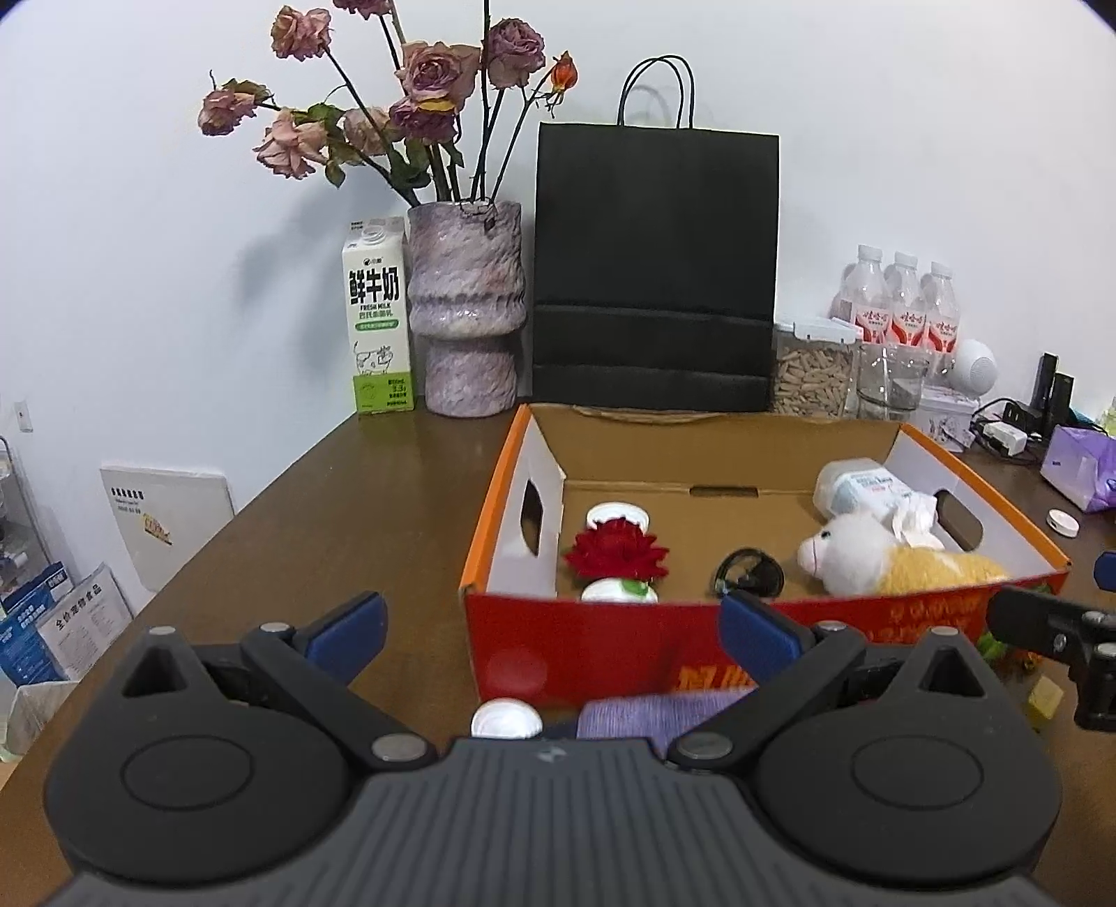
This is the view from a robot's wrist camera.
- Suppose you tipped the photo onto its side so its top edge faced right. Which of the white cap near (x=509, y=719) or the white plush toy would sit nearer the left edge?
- the white cap
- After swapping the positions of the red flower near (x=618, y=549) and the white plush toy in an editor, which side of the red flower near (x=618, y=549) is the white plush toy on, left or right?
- left
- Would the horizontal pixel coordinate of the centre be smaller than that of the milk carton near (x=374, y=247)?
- no
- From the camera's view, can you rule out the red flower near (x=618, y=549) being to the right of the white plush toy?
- yes
